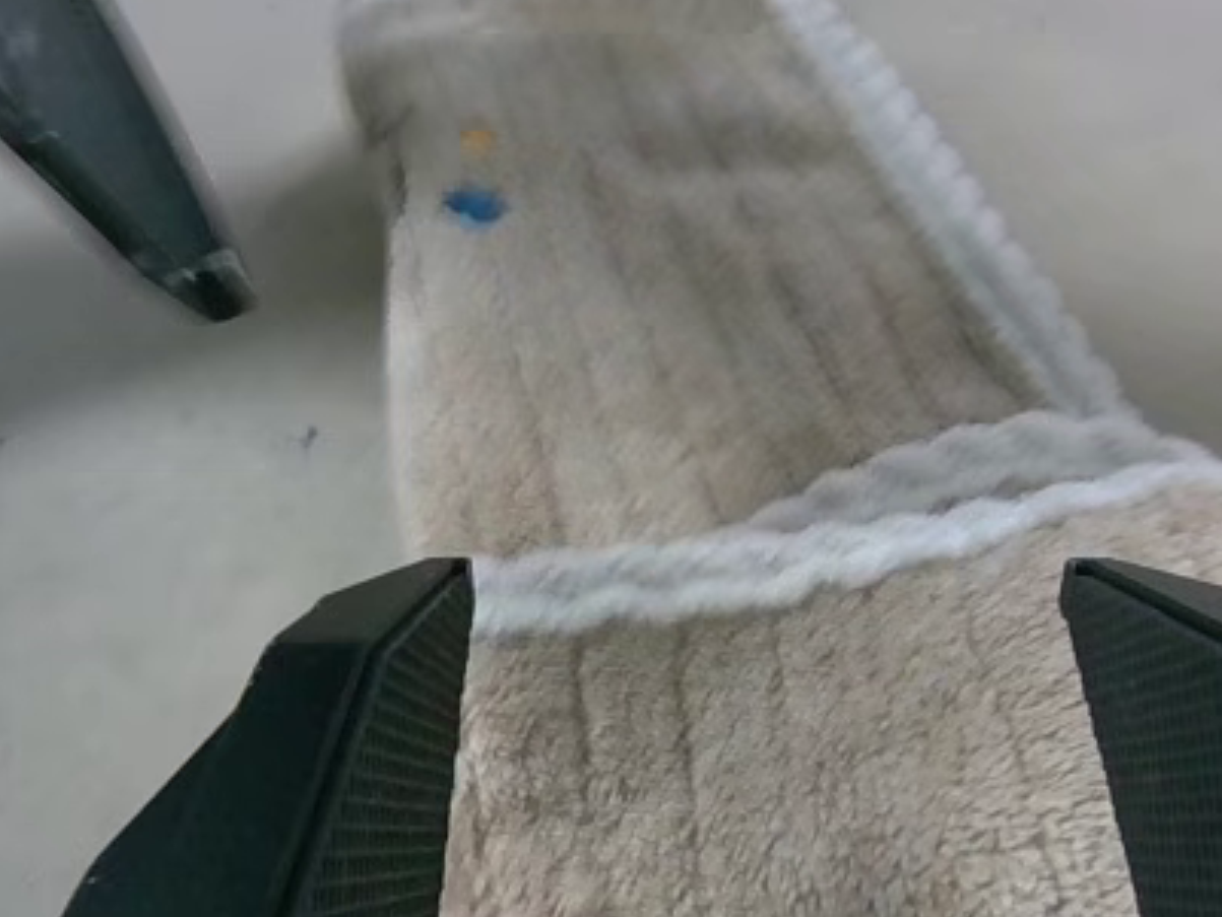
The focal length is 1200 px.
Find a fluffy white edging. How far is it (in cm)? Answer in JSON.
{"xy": [1037, 449], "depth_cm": 16.2}
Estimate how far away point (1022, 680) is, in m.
0.136
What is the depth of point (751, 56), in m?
0.243
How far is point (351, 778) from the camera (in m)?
0.068
